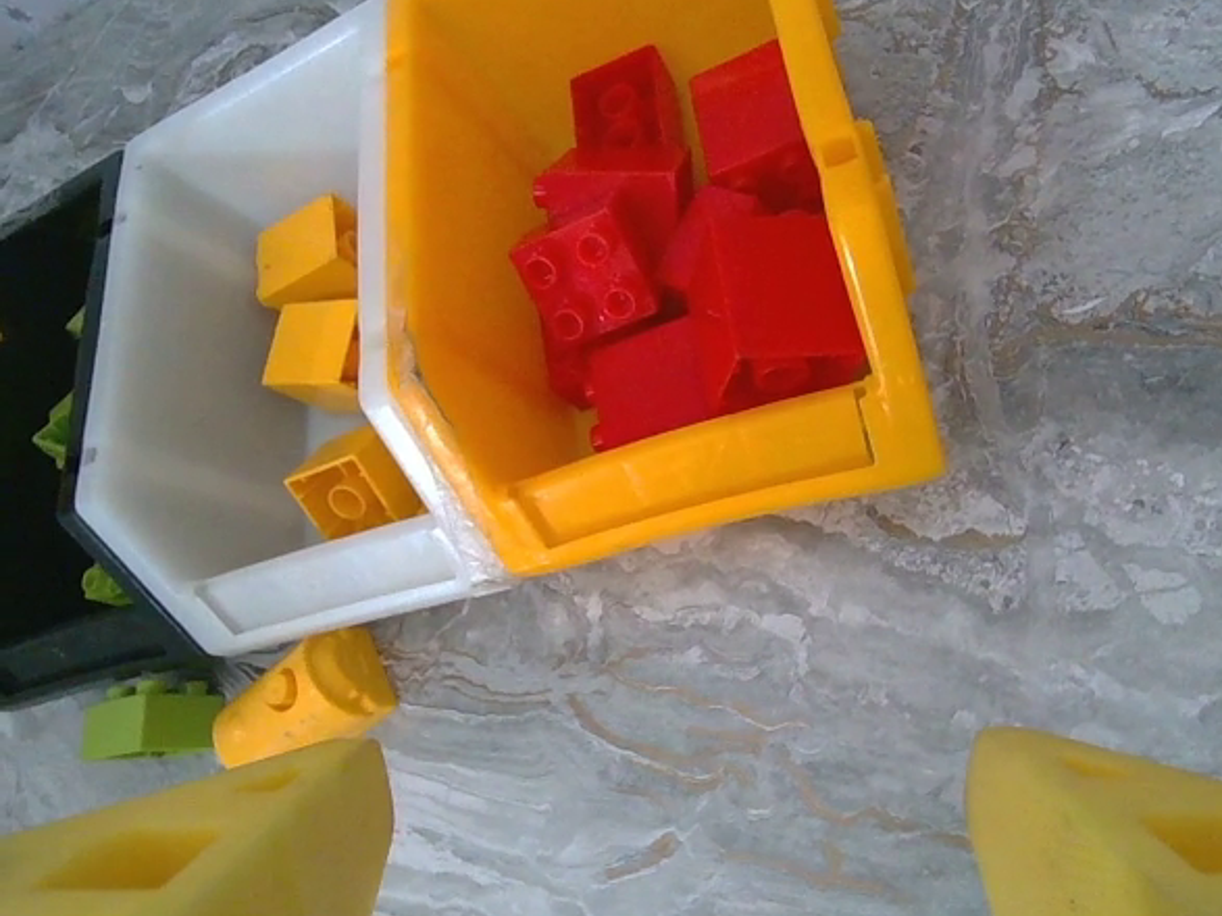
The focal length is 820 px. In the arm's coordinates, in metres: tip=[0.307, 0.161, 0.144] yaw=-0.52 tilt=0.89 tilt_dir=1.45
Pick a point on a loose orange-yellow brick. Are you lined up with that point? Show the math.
Loose orange-yellow brick: at (302, 698)
Spot straight below the gripper: (902, 765)
Gap right in the picture: about -0.174 m
Gap up in the picture: about 0.022 m
Picture right, in the arm's axes = (cos(yaw), sin(yaw)) = (cos(-0.52), sin(-0.52)) = (0.868, -0.497)
Picture up, in the arm's axes = (-sin(yaw), cos(yaw)) = (0.497, 0.868)
Move = gap right * picture right + gap up * picture up = -0.174 * (0.868, -0.497) + 0.022 * (0.497, 0.868) = (-0.140, 0.106) m
Target = tip + move = (0.307, 0.161) + (-0.140, 0.106) = (0.167, 0.267) m
Length of the move = sqrt((-0.140)^2 + 0.106^2) = 0.176 m
Lined up (within 0.02 m)? 0.176 >= 0.02, so no
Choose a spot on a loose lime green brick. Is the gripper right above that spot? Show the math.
Loose lime green brick: at (146, 717)
Spot straight below the gripper: (902, 765)
Gap right in the picture: about -0.245 m
Gap up in the picture: about 0.020 m
Picture right, in the arm's axes = (cos(yaw), sin(yaw)) = (cos(-0.52), sin(-0.52)) = (0.868, -0.497)
Picture up, in the arm's axes = (-sin(yaw), cos(yaw)) = (0.497, 0.868)
Move = gap right * picture right + gap up * picture up = -0.245 * (0.868, -0.497) + 0.020 * (0.497, 0.868) = (-0.203, 0.139) m
Target = tip + move = (0.307, 0.161) + (-0.203, 0.139) = (0.104, 0.300) m
Length of the move = sqrt((-0.203)^2 + 0.139^2) = 0.246 m
Lined up (within 0.02 m)? 0.246 >= 0.02, so no
